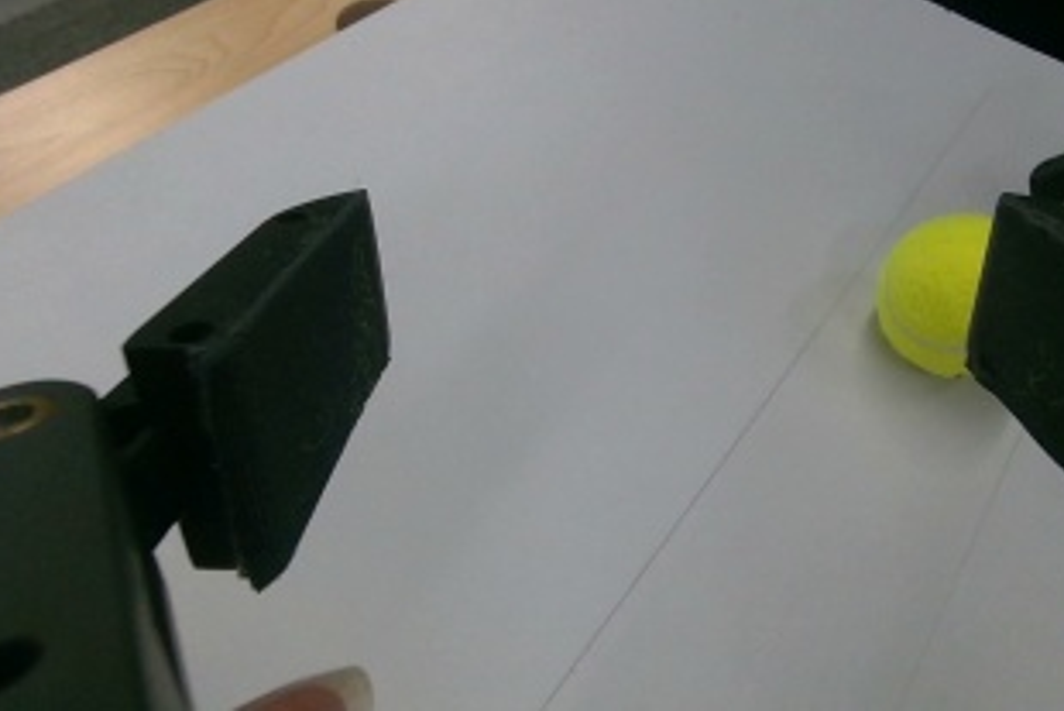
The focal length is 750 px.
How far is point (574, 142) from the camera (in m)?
0.38
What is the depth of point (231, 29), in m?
0.43
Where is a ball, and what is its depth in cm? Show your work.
Pixel: (931, 297)
Endpoints: (915, 365), (940, 216)
Apparent size = √((940 - 915)² + (365 - 216)²) = 151 px
Physical size ≈ 6.0 cm
Distance = focal length · physical size / apparent size = 750 · 6.0 / 151 = 29.8 cm
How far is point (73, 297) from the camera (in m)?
0.30
